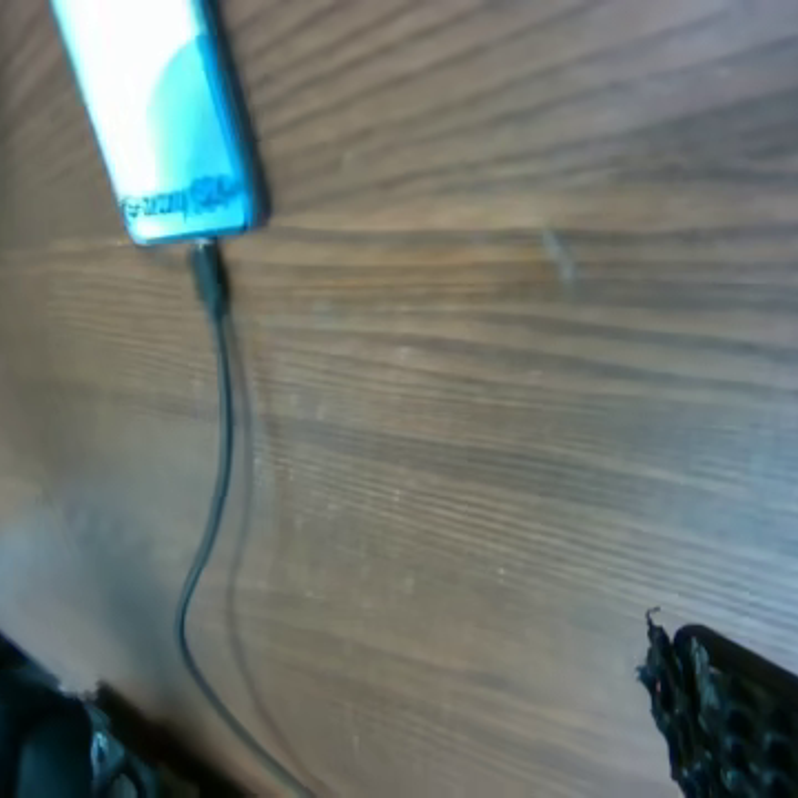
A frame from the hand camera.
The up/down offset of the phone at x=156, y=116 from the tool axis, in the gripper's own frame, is two inches up.
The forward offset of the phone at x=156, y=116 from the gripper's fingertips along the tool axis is seven inches.
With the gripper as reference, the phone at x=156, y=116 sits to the left.
